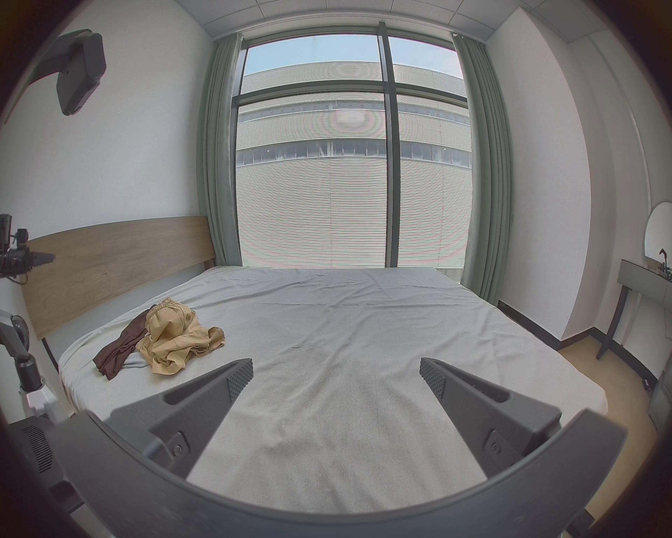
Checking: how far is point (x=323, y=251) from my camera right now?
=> About 159.5 centimeters.
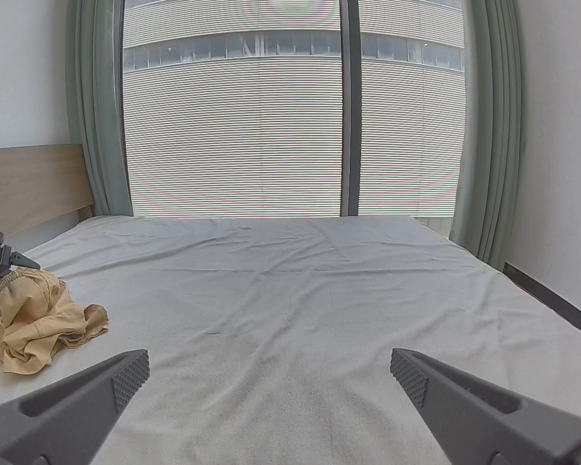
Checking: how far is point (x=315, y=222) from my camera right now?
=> About 135.3 centimeters.
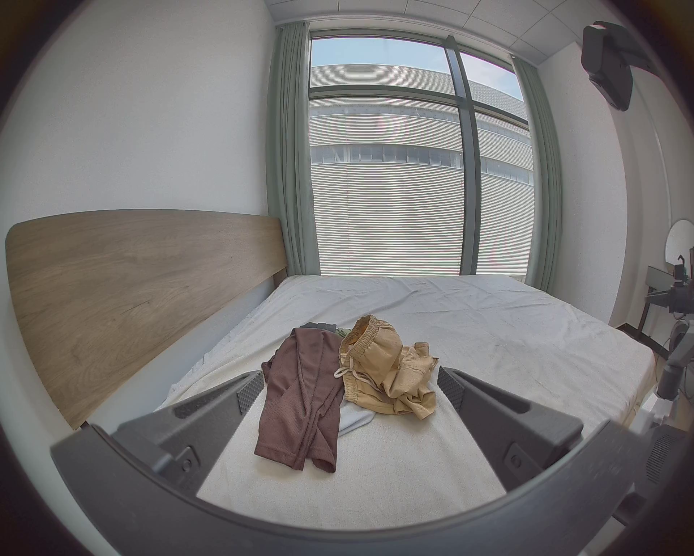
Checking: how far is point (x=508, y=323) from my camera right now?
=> About 66.1 centimeters.
